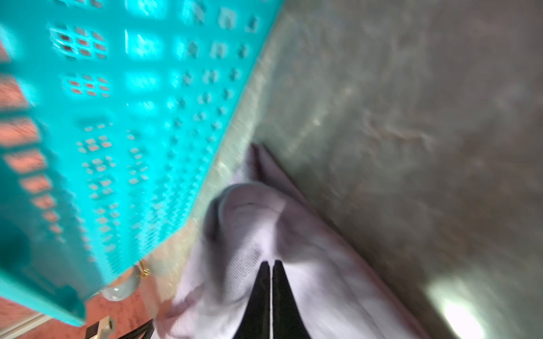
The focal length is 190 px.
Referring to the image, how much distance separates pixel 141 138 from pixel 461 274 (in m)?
0.13

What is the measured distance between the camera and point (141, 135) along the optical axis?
0.09 metres

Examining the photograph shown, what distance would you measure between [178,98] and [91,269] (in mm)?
157

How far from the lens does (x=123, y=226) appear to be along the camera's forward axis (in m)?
0.13

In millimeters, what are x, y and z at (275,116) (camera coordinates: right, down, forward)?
(4, -24, 105)

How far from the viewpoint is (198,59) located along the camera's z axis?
0.08m

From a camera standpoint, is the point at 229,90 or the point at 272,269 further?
the point at 229,90

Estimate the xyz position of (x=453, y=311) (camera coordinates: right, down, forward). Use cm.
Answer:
(6.5, 4.8, 6.7)

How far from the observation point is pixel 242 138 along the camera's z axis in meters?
0.13

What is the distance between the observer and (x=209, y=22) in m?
0.07

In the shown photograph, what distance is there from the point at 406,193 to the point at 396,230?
0.01 m

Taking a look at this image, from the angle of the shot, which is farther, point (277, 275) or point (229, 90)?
point (229, 90)

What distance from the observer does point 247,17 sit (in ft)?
0.26

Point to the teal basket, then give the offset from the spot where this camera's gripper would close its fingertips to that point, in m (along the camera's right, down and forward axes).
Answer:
(117, 117), offset (-0.056, -0.067, -0.021)

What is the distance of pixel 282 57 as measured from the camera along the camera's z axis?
94mm

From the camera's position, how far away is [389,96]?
0.07m

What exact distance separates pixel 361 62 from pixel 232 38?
0.05 metres
